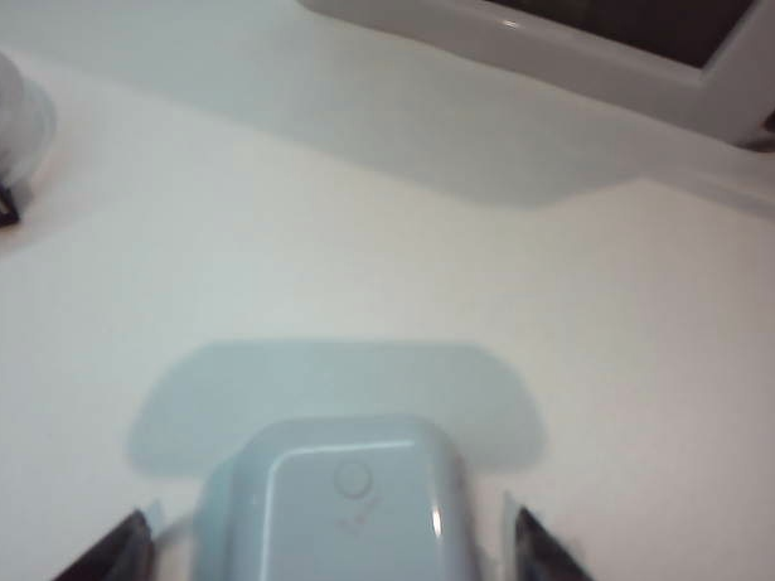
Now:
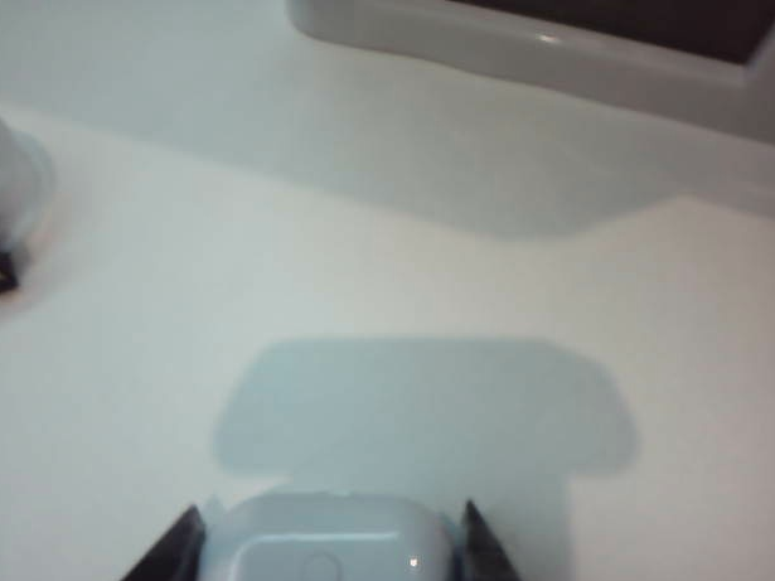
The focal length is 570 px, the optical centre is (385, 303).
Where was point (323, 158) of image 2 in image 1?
[322, 122]
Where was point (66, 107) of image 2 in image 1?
[67, 55]
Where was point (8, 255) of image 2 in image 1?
[10, 190]
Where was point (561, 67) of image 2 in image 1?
[540, 58]
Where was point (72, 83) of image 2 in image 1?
[73, 33]
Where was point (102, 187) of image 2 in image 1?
[105, 133]
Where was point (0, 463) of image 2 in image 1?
[3, 386]
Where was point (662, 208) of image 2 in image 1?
[626, 187]
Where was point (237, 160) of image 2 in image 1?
[240, 118]
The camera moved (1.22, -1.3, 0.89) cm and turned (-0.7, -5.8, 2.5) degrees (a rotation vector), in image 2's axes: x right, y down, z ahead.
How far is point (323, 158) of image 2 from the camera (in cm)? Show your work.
Match in image 1: (322, 122)
Lens distortion: small
Corrected for the turn = (322, 122) rotated by (0.7, 5.8, -2.5) degrees = (372, 117)
Parallax in x = 372 − 323 = 49 px
Pixels from centre = 372 − 385 = -13 px
Depth = (focal length × move right − pixels from centre × move ahead) / parallax = (570 × 1.22 − (-13) × 0.89) / 49 = (695.4 − (-11.57)) / 49 = 706.97 / 49 = 14.4 cm
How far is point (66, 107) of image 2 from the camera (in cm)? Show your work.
Match in image 1: (67, 55)
Lens distortion: small
Corrected for the turn = (67, 55) rotated by (0.7, 5.8, -2.5) degrees = (128, 72)
Parallax in x = 128 − 66 = 62 px
Pixels from centre = 128 − 385 = -257 px
Depth = (focal length × move right − pixels from centre × move ahead) / parallax = (570 × 1.22 − (-257) × 0.89) / 62 = (695.4 − (-228.73)) / 62 = 924.13 / 62 = 14.9 cm
